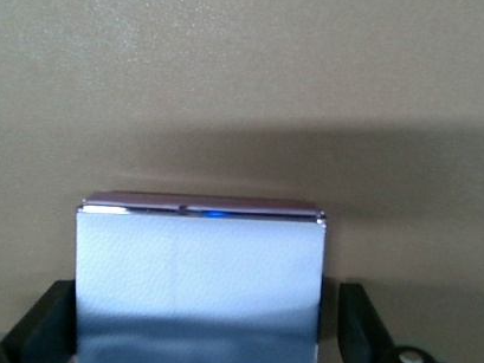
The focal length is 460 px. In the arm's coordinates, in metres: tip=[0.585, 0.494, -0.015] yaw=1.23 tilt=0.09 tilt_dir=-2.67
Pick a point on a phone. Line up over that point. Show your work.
Phone: at (198, 287)
Going straight down, the gripper lands at: (214, 296)
Offset right in the picture ≈ -0.001 m
Offset up in the picture ≈ 0.015 m
Picture right, in the arm's axes = (cos(yaw), sin(yaw)) = (cos(1.23), sin(1.23)) = (0.334, 0.942)
Picture up, in the arm's axes = (-sin(yaw), cos(yaw)) = (-0.942, 0.334)
Move = offset right × picture right + offset up × picture up = -0.001 × (0.334, 0.942) + 0.015 × (-0.942, 0.334) = (-0.014, 0.004) m
Goal = tip + move = (0.585, 0.494) + (-0.014, 0.004) = (0.571, 0.498) m
Length of the move = √((-0.014)² + 0.004²) = 0.015 m
Lined up already (within 0.02 m)? 0.015 < 0.02, so yes
